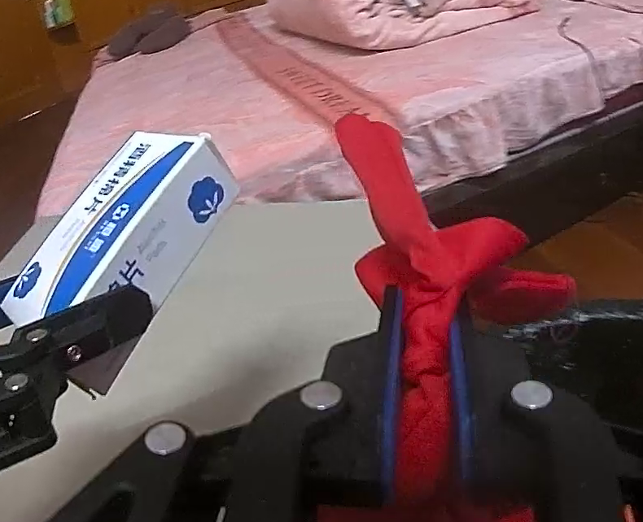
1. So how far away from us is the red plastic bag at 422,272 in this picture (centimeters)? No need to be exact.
12 cm
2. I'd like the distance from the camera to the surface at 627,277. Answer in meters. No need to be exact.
0.98 m
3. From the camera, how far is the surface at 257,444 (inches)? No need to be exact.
3 in
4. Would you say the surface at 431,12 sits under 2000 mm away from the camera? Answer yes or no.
yes
